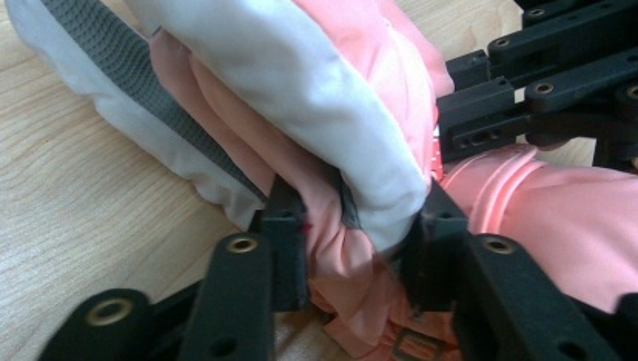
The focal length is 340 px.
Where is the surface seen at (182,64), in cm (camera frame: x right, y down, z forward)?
(-3.3, -2.8, 8.0)

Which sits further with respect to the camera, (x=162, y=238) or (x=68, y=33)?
(x=162, y=238)

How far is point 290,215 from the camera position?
77 mm

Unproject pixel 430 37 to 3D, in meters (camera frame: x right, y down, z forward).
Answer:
(0.074, -0.094, 0.220)

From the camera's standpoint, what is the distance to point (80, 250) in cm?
10.2

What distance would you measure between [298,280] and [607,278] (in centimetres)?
6.9

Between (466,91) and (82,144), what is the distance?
0.13 m

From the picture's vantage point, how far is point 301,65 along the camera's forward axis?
62mm

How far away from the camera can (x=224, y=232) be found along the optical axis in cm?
11.4

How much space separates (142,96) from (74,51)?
2.0 cm

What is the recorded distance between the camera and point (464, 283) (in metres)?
0.07

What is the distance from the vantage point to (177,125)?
0.316ft

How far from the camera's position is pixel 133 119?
0.309 ft

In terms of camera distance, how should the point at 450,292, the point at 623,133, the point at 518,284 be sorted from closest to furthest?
the point at 518,284
the point at 450,292
the point at 623,133

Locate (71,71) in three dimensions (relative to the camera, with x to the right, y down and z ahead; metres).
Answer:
(-0.066, -0.029, 0.089)

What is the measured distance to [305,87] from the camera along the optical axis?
0.208ft

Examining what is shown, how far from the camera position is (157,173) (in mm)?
120

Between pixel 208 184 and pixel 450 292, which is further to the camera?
pixel 208 184

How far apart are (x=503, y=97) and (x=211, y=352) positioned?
3.80 inches

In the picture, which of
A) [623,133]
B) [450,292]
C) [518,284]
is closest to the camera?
[518,284]

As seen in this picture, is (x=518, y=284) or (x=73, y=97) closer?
(x=518, y=284)

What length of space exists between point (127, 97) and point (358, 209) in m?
0.07

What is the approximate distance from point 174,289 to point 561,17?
0.16m
